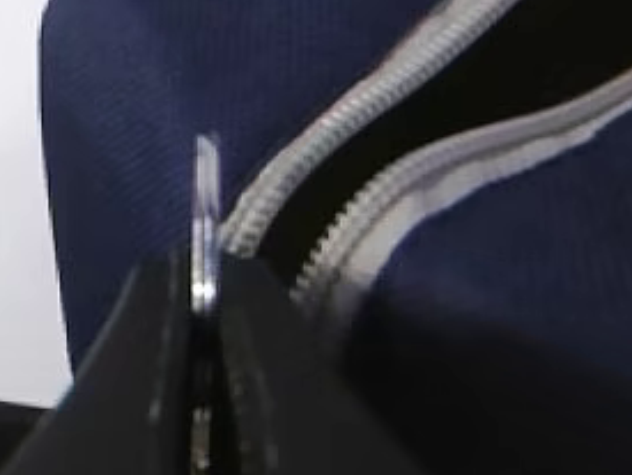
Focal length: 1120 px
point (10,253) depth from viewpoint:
46 centimeters
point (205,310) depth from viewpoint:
11 centimeters
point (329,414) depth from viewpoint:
9 centimeters
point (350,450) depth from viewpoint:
8 centimeters
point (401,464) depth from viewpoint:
8 centimeters
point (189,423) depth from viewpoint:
10 centimeters
